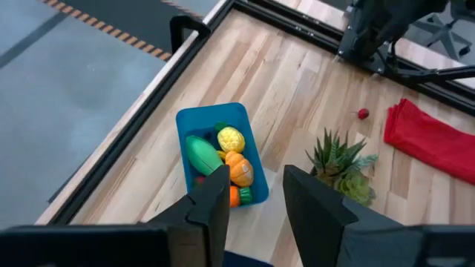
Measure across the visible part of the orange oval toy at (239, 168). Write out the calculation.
True size ≈ 6.1 cm
Edge pixels: (235, 152), (245, 186)
Size in the image = sqrt((245 - 235)^2 + (186 - 152)^2) = 35 px
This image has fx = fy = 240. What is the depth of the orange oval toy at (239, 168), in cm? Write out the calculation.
Depth = focal length * true size / size in the image = 240 * 6.1 / 35 = 41.8 cm
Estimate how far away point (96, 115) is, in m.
1.382
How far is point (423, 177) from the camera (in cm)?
51.6
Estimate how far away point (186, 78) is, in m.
0.533
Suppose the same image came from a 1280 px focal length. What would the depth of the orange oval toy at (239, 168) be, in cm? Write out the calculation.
Depth = focal length * true size / size in the image = 1280 * 6.1 / 35 = 223.1 cm
